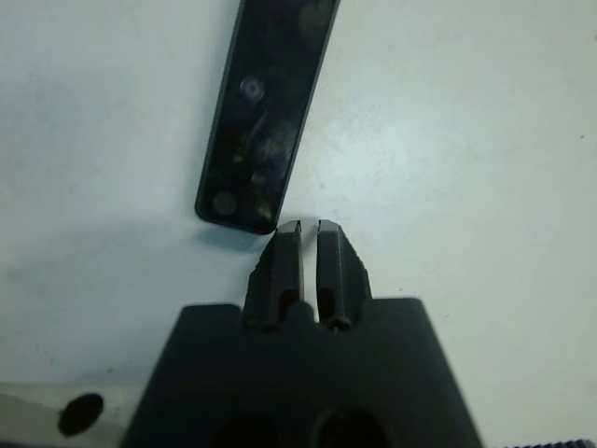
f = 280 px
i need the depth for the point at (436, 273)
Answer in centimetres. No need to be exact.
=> 14
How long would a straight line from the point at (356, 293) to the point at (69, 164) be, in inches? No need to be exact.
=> 4
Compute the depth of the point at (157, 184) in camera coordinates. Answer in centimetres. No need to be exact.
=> 10
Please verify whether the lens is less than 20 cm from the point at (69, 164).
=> Yes
